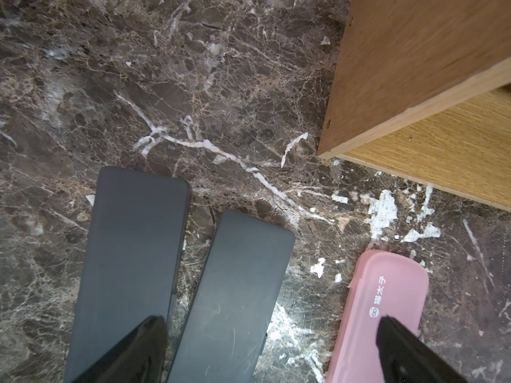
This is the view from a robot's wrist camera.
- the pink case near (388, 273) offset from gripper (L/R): 11 centimeters right.
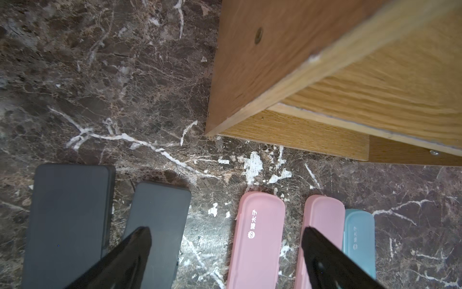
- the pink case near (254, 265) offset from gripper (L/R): 4 centimeters right.
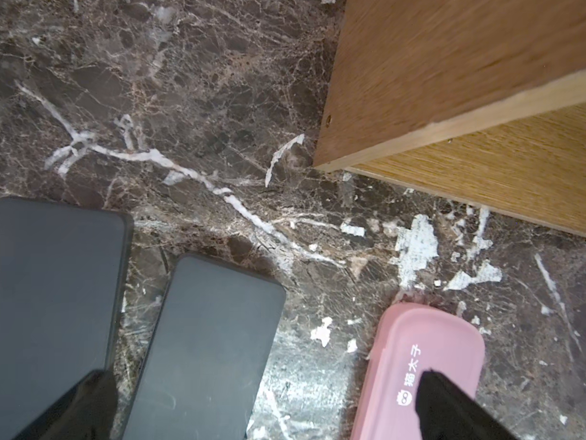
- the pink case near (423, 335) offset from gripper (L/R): 11 centimeters right.
